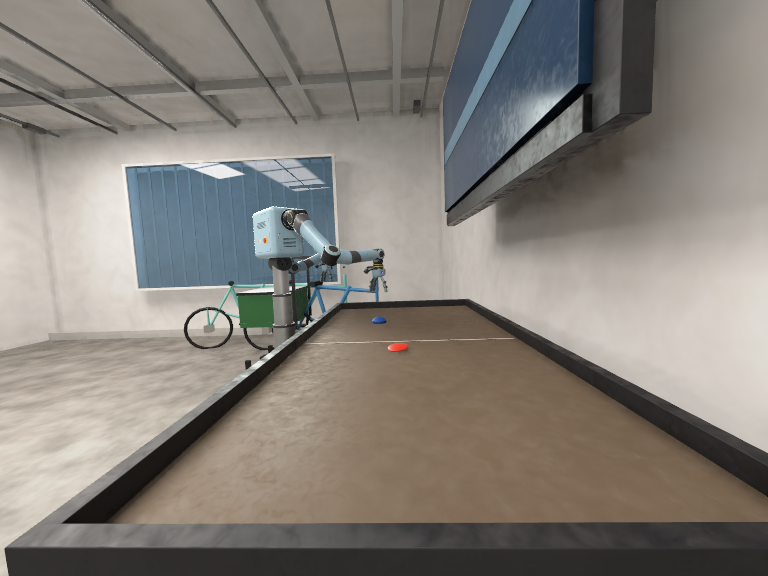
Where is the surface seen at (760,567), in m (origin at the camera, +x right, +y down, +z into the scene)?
(0.418, 0.310, 0.334)

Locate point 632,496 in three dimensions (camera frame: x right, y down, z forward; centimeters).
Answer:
(38.9, 32.6, 47.0)

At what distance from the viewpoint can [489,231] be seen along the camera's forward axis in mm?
2523

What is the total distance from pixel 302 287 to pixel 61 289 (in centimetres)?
506.3

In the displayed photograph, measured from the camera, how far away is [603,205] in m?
1.146

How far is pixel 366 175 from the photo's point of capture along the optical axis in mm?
5004

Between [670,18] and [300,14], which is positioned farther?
[300,14]

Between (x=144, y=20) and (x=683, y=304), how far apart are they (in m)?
4.667

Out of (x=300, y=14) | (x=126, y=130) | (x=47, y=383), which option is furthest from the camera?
(x=126, y=130)

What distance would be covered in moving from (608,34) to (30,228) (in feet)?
25.606

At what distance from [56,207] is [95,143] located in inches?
52.39

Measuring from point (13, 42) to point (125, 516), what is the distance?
5.317 m

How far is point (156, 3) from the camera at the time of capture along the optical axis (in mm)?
2769

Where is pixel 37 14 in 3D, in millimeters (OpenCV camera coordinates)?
(-3273, -2583, 2839)

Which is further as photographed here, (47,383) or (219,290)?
(219,290)

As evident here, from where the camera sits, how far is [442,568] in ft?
1.141

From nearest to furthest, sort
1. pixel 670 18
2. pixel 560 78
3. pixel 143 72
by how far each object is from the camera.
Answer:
1. pixel 560 78
2. pixel 670 18
3. pixel 143 72

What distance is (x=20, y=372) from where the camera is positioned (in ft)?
11.743

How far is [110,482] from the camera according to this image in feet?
1.551

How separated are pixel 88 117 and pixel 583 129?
6.980m

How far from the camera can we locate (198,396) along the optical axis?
2728mm

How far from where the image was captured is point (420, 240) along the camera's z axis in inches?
199.56
